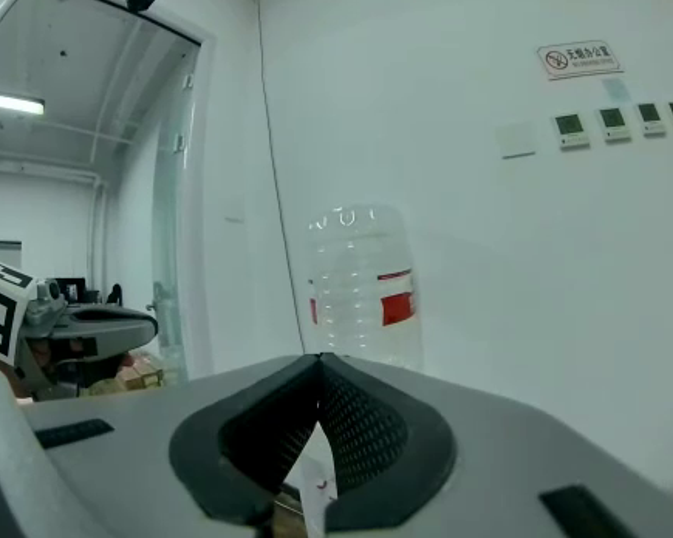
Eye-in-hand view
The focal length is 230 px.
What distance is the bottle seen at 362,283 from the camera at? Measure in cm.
46.3 centimetres
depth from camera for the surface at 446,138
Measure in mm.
563 millimetres
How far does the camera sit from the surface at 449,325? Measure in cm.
60.2 centimetres
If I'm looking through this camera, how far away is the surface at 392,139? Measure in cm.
64.1 centimetres
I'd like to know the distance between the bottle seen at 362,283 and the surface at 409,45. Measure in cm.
79.6 centimetres
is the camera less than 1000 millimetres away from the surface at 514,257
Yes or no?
Yes
